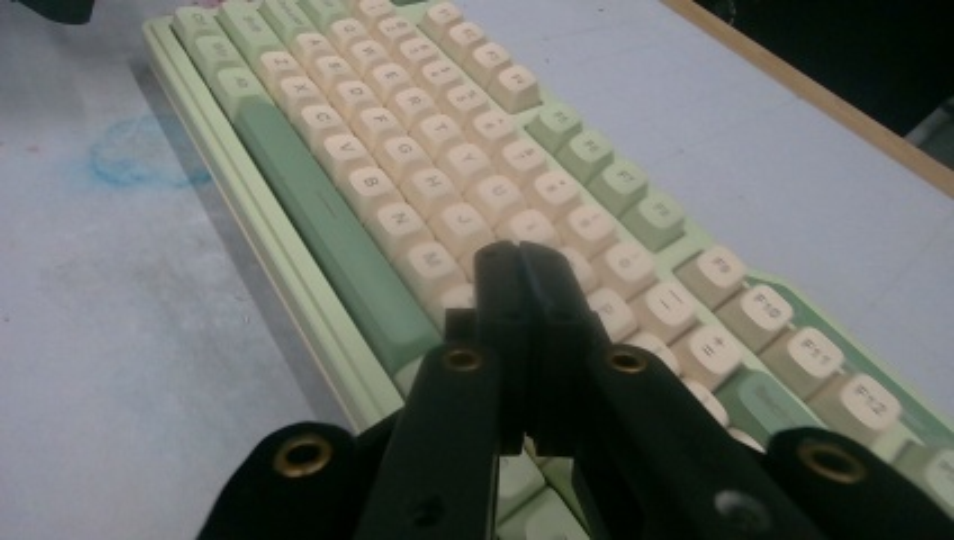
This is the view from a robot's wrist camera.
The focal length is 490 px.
Quick one: the space bar @ (x=394, y=327) or the keyboard @ (x=394, y=151), which is farther out from the camera? Answer: The keyboard.
